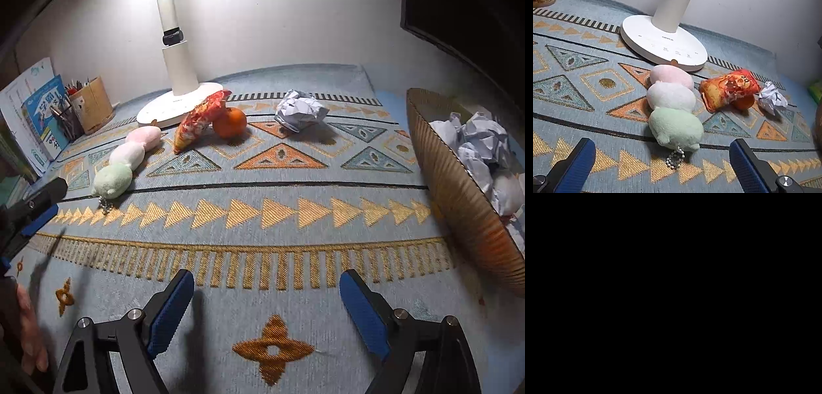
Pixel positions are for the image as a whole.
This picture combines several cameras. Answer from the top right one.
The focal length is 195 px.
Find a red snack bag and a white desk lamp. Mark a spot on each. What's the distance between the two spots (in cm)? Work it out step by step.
Red snack bag: pixel (729, 90), depth ≈ 24.4 cm
White desk lamp: pixel (666, 41), depth ≈ 31.2 cm
Difference in the image plane ≈ 11.3 cm
Depth difference = 31.2 - 24.4 = 6.8 cm
Distance = √(difference in the image plane² + depth difference²) = √(11.3² + 6.8²) = 13.2 cm
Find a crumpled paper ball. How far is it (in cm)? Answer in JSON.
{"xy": [772, 98], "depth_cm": 28.5}
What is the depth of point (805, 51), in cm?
48.3
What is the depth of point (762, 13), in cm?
40.6
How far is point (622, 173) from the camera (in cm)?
14.1
